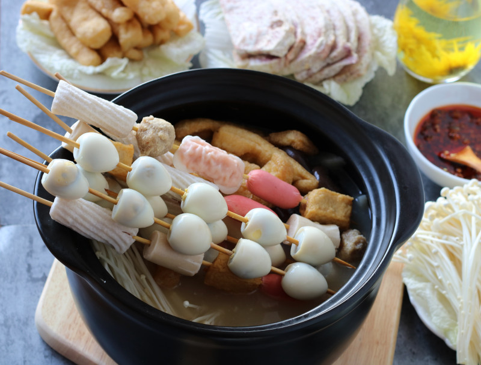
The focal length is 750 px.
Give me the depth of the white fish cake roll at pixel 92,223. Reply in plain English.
The depth is 41.7cm.
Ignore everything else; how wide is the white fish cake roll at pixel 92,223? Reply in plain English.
Close to 1.9cm.
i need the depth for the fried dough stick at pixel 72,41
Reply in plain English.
Approximately 68.5cm.
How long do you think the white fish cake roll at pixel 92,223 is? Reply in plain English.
That's around 5.0cm.
